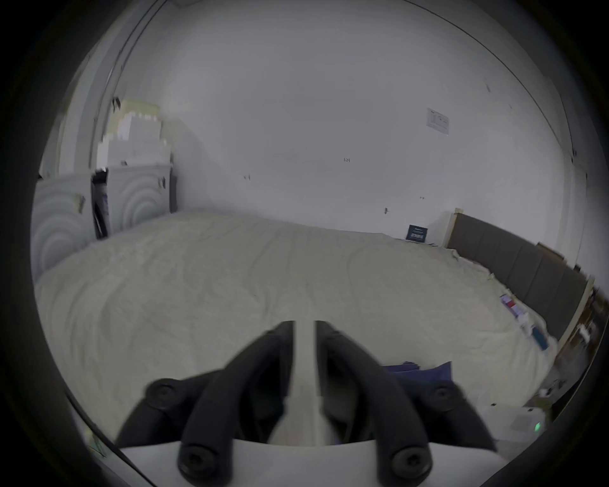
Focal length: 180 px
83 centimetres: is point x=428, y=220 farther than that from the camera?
Yes.
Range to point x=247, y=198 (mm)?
About 1178 millimetres.
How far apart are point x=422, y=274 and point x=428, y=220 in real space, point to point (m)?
About 0.742 metres.
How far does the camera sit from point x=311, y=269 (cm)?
About 57.0 centimetres.
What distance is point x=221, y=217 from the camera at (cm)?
About 100.0 centimetres.
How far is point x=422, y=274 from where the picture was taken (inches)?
About 25.5 inches.
